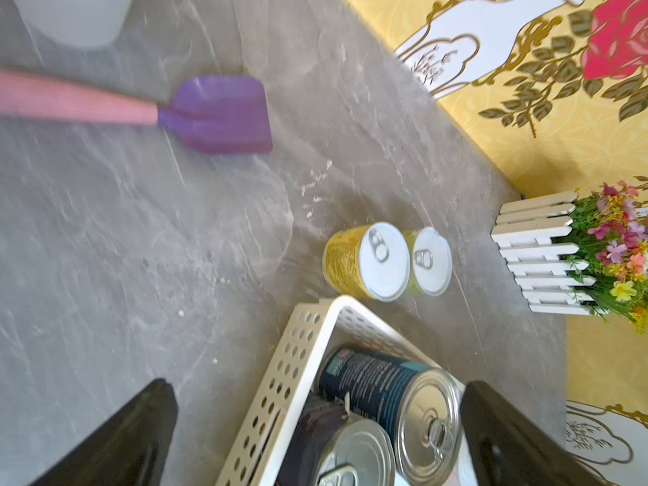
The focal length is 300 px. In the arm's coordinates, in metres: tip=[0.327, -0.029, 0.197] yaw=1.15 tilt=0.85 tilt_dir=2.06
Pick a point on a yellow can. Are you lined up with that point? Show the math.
Yellow can: at (366, 255)
Spot straight below the gripper: (180, 325)
Error right in the picture: about 0.156 m
Error up in the picture: about 0.057 m
Picture right, in the arm's axes = (cos(yaw), sin(yaw)) = (cos(1.15), sin(1.15)) = (0.408, 0.913)
Picture up, in the arm's axes = (-sin(yaw), cos(yaw)) = (-0.913, 0.408)
Move = error right * picture right + error up * picture up = 0.156 * (0.408, 0.913) + 0.057 * (-0.913, 0.408) = (0.012, 0.166) m
New position = tip + move = (0.327, -0.029) + (0.012, 0.166) = (0.339, 0.137) m
Distance to move = sqrt(0.012^2 + 0.166^2) = 0.166 m
Lined up (within 0.02 m)? 0.166 >= 0.02, so no
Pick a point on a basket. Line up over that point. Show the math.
Basket: at (327, 323)
Spot straight below the gripper: (180, 325)
Error right in the picture: about 0.092 m
Error up in the picture: about 0.003 m
Picture right, in the arm's axes = (cos(yaw), sin(yaw)) = (cos(1.15), sin(1.15)) = (0.408, 0.913)
Picture up, in the arm's axes = (-sin(yaw), cos(yaw)) = (-0.913, 0.408)
Move = error right * picture right + error up * picture up = 0.092 * (0.408, 0.913) + 0.003 * (-0.913, 0.408) = (0.035, 0.085) m
New position = tip + move = (0.327, -0.029) + (0.035, 0.085) = (0.362, 0.056) m
Distance to move = sqrt(0.035^2 + 0.085^2) = 0.092 m
Lined up before the move (within 0.02 m)? 0.092 >= 0.02, so no
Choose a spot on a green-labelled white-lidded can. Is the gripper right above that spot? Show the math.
Green-labelled white-lidded can: at (426, 244)
Spot straight below the gripper: (180, 325)
Error right in the picture: about 0.254 m
Error up in the picture: about 0.073 m
Picture right, in the arm's axes = (cos(yaw), sin(yaw)) = (cos(1.15), sin(1.15)) = (0.408, 0.913)
Picture up, in the arm's axes = (-sin(yaw), cos(yaw)) = (-0.913, 0.408)
Move = error right * picture right + error up * picture up = 0.254 * (0.408, 0.913) + 0.073 * (-0.913, 0.408) = (0.037, 0.262) m
New position = tip + move = (0.327, -0.029) + (0.037, 0.262) = (0.364, 0.233) m
Distance to move = sqrt(0.037^2 + 0.262^2) = 0.265 m
Lined up (within 0.02 m)? 0.265 >= 0.02, so no
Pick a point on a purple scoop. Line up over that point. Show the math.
Purple scoop: at (216, 114)
Spot straight below the gripper: (180, 325)
Error right in the picture: about 0.017 m
Error up in the picture: about 0.176 m
Picture right, in the arm's axes = (cos(yaw), sin(yaw)) = (cos(1.15), sin(1.15)) = (0.408, 0.913)
Picture up, in the arm's axes = (-sin(yaw), cos(yaw)) = (-0.913, 0.408)
Move = error right * picture right + error up * picture up = 0.017 * (0.408, 0.913) + 0.176 * (-0.913, 0.408) = (-0.154, 0.087) m
New position = tip + move = (0.327, -0.029) + (-0.154, 0.087) = (0.173, 0.058) m
Distance to move = sqrt((-0.154)^2 + 0.087^2) = 0.177 m
Lined up before the move (within 0.02 m)? 0.177 >= 0.02, so no
